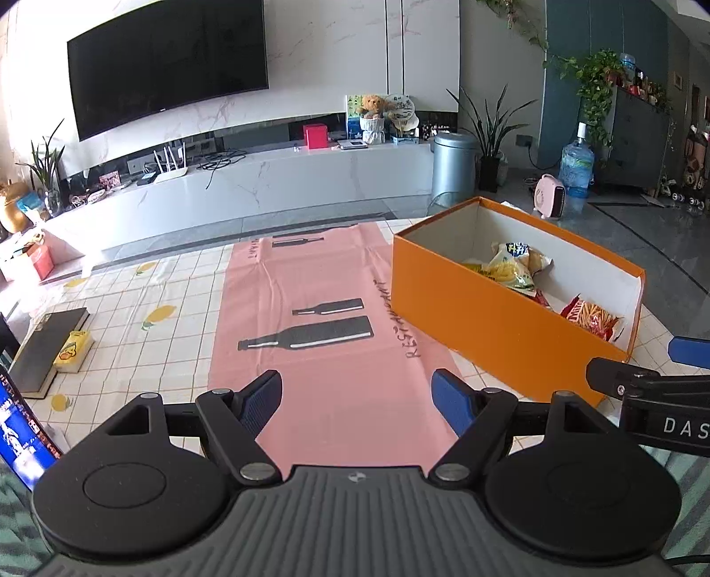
When the surface at [548, 148] and the surface at [237, 271] are compared by distance to the camera, the closer is the surface at [237, 271].
The surface at [515, 175] is at a depth of 2.25m.
Seen from the camera, the surface at [479, 43] lies at a depth of 1.61m.
From the viewpoint of this photo, the surface at [217, 202] is 1.67m away.
Ranking the surface at [151, 367] and the surface at [612, 180] by depth, the farther comes out as the surface at [612, 180].
